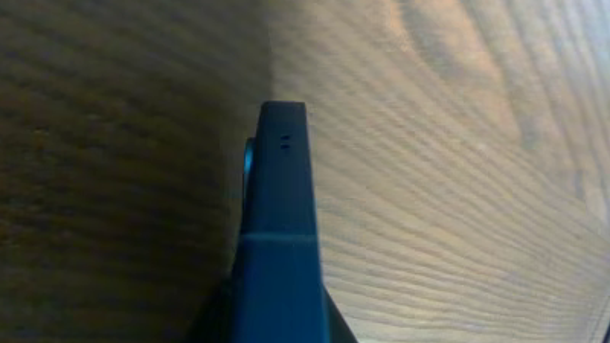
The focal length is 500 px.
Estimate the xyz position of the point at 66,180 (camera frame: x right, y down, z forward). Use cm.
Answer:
(-3.7, 0.1, 7.5)

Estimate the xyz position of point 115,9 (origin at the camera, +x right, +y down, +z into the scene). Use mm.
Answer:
(-29, -24, 72)

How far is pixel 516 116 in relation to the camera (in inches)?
7.26

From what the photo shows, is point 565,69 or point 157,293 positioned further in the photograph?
point 565,69

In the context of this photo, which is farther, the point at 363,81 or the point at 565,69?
the point at 565,69

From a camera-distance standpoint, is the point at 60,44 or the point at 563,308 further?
the point at 563,308

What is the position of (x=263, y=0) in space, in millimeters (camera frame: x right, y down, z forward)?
(-8, -32, 90)

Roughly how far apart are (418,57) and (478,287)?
0.374 feet

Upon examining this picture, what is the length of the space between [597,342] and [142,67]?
44.5cm

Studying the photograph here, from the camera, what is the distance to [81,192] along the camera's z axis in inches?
3.03

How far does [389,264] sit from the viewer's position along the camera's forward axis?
5.99 inches

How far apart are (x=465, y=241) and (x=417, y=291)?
0.03 metres

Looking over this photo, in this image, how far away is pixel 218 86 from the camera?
8.9cm

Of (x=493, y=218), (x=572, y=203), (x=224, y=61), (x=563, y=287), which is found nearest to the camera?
(x=224, y=61)

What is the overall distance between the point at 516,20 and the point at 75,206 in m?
0.15

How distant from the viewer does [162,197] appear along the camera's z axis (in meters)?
0.09

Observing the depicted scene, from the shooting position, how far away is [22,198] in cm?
7.1

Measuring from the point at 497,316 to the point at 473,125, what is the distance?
4.38 inches

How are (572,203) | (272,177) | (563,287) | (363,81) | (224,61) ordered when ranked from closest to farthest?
(272,177) → (224,61) → (363,81) → (572,203) → (563,287)

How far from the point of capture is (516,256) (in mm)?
227

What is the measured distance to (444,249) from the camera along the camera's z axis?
0.17m

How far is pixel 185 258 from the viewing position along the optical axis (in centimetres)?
9.6
